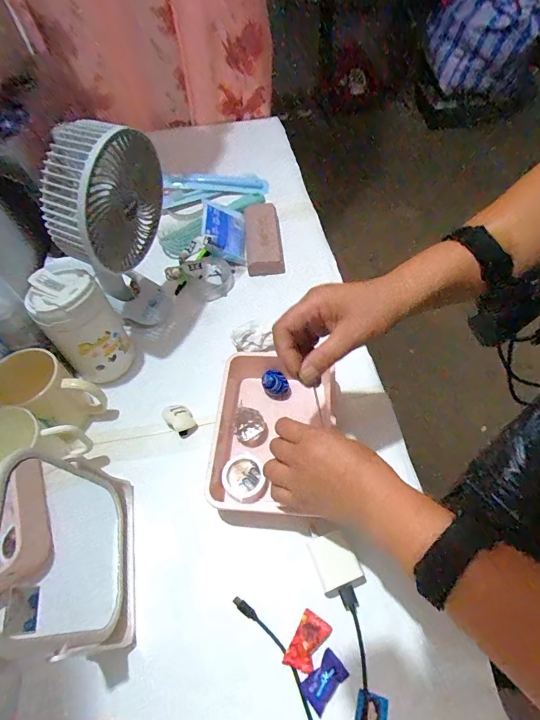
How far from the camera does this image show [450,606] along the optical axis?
265mm

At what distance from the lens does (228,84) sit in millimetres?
910

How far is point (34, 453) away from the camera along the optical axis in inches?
12.91

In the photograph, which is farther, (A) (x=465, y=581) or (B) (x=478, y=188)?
(B) (x=478, y=188)

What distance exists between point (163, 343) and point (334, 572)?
1.301 feet

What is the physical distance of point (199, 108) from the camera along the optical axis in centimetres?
105.5

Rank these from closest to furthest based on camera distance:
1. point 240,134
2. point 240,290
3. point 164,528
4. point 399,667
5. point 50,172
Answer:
point 399,667 → point 50,172 → point 164,528 → point 240,290 → point 240,134

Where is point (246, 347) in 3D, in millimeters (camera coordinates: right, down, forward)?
(-35, -19, 571)

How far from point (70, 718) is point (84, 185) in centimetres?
51.1

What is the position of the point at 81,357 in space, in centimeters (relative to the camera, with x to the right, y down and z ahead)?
(-25.0, -0.3, 50.4)

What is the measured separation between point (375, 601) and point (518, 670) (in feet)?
0.583

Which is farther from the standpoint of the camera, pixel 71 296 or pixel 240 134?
pixel 240 134

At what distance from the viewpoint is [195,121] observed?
43.87 inches

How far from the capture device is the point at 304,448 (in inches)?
13.85

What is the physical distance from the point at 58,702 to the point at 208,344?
1.444 feet

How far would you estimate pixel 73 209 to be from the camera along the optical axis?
41.2 centimetres

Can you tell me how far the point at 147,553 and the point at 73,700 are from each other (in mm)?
133

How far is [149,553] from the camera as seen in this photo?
1.445 feet

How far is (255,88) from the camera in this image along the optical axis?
0.951 m

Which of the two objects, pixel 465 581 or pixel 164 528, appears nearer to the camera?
pixel 465 581

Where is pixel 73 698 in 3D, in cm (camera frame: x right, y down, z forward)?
(-18.5, 31.9, 35.7)

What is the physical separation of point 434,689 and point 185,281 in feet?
2.004

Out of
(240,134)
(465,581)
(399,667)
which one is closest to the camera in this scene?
(465,581)
